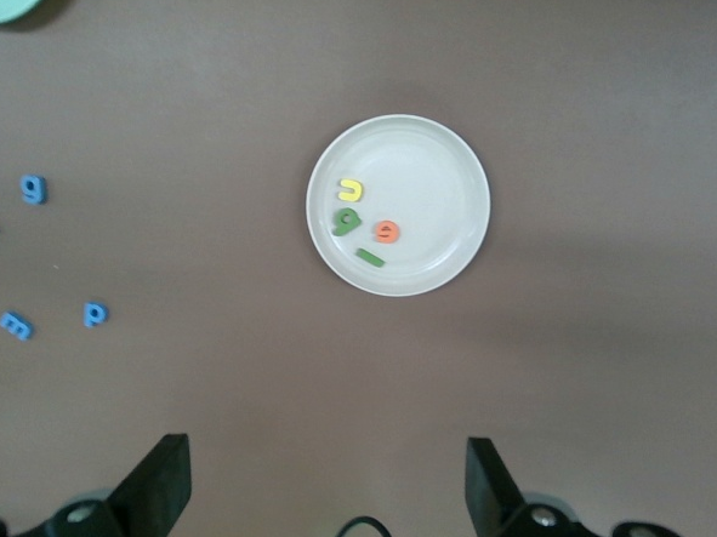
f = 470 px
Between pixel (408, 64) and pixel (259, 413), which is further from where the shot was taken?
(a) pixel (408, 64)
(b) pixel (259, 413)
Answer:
b
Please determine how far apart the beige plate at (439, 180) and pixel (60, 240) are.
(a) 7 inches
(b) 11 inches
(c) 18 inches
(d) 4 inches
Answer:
c
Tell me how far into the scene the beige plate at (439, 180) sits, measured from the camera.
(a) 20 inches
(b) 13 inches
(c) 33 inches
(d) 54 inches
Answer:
a
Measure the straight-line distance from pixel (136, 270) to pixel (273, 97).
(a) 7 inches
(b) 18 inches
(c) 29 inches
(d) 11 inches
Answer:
d
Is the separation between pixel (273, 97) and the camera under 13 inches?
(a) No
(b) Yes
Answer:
a
